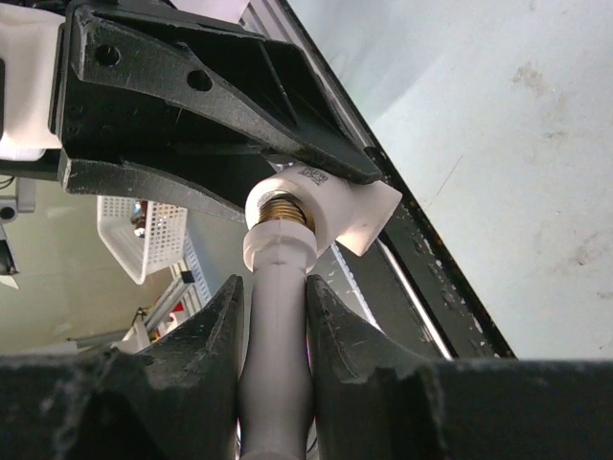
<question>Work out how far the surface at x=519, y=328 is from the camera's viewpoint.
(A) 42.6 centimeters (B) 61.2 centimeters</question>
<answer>A</answer>
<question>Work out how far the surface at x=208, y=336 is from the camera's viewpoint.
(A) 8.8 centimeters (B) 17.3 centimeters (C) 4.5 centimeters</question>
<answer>A</answer>
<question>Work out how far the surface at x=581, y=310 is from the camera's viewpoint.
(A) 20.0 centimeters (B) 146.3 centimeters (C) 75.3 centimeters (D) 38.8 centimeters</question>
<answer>D</answer>
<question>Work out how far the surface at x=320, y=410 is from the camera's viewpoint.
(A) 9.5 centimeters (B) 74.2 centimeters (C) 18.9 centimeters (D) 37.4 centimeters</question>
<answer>A</answer>
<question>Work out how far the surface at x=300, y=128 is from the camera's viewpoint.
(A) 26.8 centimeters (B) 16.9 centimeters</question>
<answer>B</answer>
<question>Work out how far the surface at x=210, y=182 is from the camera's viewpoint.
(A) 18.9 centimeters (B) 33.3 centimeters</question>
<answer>A</answer>
